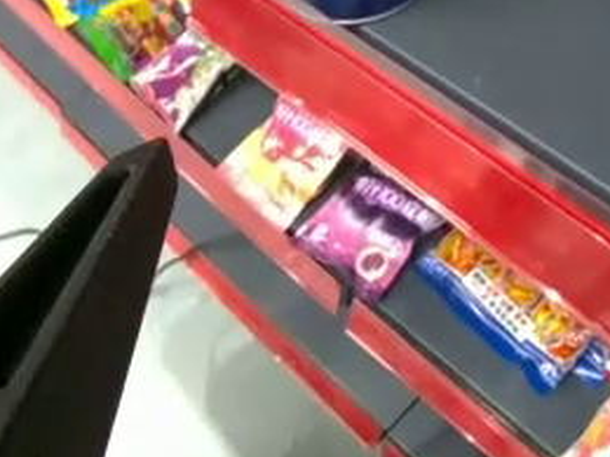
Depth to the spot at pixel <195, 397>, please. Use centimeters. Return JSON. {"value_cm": 126.7}
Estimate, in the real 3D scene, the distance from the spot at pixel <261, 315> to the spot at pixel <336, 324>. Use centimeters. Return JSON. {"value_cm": 11.9}
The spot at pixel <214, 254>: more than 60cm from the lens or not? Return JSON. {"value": true}
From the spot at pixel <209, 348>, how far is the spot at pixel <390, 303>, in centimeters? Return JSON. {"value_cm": 64.4}
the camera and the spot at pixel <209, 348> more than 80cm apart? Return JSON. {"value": true}
